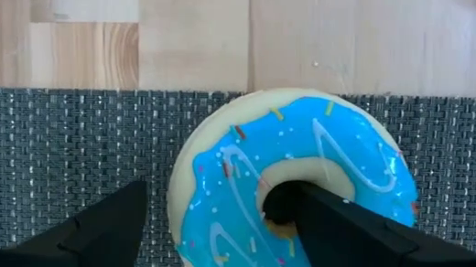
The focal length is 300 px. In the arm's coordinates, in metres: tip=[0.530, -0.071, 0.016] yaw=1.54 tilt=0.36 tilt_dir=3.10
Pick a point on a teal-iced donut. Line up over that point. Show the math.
Teal-iced donut: pixel (293, 191)
Spot straight below the gripper: (221, 195)
Offset right in the picture ≈ 0.024 m
Offset up in the picture ≈ 0.002 m
Picture right, in the arm's axes = (cos(yaw), sin(yaw)) = (cos(1.54), sin(1.54)) = (0.031, 1.000)
Picture up, in the arm's axes = (-sin(yaw), cos(yaw)) = (-1.000, 0.031)
Move = offset right × picture right + offset up × picture up = 0.024 × (0.031, 1.000) + 0.002 × (-1.000, 0.031) = (-0.001, 0.024) m
Target = tip + move = (0.530, -0.071) + (-0.001, 0.024) = (0.529, -0.047) m
Distance to move = √((-0.001)² + 0.024²) = 0.024 m
Lined up to begin with (within 0.02 m)? 0.024 ≥ 0.02, so no
